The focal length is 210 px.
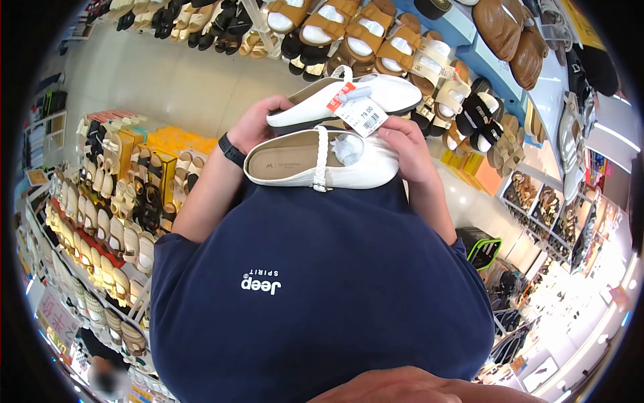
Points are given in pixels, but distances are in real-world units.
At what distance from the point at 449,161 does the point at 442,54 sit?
94.5 centimetres

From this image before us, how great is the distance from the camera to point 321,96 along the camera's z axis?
23.4 centimetres

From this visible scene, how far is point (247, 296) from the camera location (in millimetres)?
160

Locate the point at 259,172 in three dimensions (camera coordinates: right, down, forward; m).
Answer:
(-0.100, -0.048, 0.278)

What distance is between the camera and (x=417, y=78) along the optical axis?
1.544 ft

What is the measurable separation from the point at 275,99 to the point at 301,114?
0.051 metres

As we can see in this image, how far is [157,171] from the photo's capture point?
0.789 meters

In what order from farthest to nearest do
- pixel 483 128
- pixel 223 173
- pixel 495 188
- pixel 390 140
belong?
pixel 495 188 > pixel 483 128 > pixel 223 173 > pixel 390 140

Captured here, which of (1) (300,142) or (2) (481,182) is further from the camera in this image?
(2) (481,182)

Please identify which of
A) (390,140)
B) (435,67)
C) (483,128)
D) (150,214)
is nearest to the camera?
(390,140)

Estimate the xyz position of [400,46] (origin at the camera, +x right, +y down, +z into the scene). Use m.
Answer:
(0.183, -0.420, 0.396)

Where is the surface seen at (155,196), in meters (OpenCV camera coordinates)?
(-0.949, -0.053, 0.821)

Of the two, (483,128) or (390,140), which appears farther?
(483,128)

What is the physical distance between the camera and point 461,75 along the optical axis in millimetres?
460

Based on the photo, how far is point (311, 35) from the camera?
375 millimetres

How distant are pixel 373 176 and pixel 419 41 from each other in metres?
0.443

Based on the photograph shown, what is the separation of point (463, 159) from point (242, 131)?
1.281m

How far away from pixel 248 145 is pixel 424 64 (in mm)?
515

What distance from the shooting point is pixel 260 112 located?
25.5cm

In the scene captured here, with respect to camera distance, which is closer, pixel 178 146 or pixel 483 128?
pixel 483 128

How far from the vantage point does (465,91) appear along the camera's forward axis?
0.446 m

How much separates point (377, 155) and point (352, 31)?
0.391 metres

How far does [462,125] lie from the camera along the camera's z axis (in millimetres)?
552
